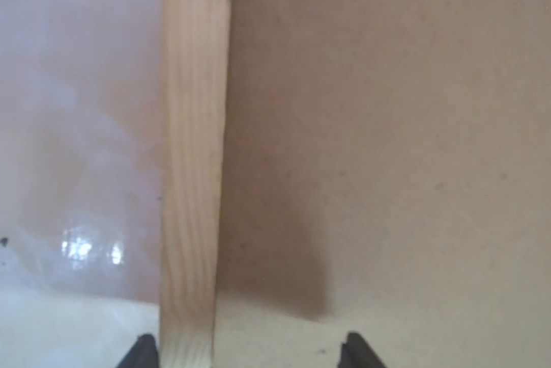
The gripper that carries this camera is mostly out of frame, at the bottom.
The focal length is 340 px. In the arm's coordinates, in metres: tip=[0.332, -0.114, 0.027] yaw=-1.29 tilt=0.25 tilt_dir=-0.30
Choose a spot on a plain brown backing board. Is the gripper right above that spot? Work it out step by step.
Plain brown backing board: pixel (486, 150)
Going straight down, the gripper lands at: (235, 302)
Gap right in the picture ≈ 0.082 m
Gap up in the picture ≈ 0.046 m
Picture right, in the arm's axes = (cos(yaw), sin(yaw)) = (cos(-1.29), sin(-1.29)) = (0.277, -0.961)
Picture up, in the arm's axes = (-sin(yaw), cos(yaw)) = (0.961, 0.277)
Move = gap right × picture right + gap up × picture up = 0.082 × (0.277, -0.961) + 0.046 × (0.961, 0.277) = (0.067, -0.066) m
Goal = tip + move = (0.332, -0.114) + (0.067, -0.066) = (0.399, -0.180) m
Length of the move = √(0.067² + (-0.066)²) = 0.094 m
Lined up (within 0.02 m)? 0.094 ≥ 0.02, so no
